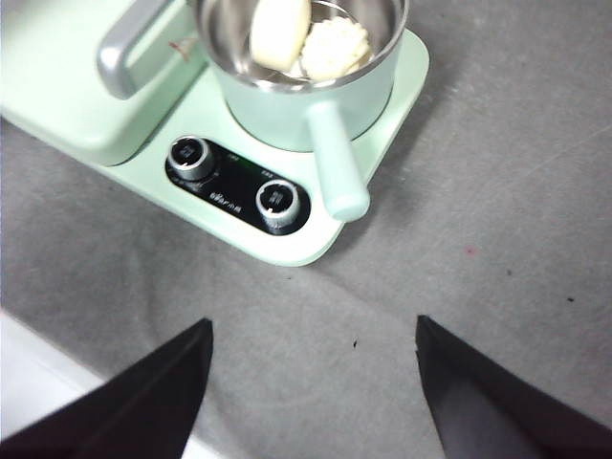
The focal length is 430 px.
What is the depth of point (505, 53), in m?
0.460
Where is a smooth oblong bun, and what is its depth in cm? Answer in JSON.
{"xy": [279, 32], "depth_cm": 32.3}
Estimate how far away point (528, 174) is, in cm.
41.1
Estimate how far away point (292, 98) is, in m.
0.298
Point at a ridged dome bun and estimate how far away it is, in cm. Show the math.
Pixel: (334, 46)
Edge pixels: (301, 61), (367, 34)
Apparent size = sqrt((367 - 301)^2 + (61 - 34)^2) = 71 px
Physical size: about 5.4 cm
Depth = focal length * physical size / apparent size = 430 * 5.4 / 71 = 32.7 cm
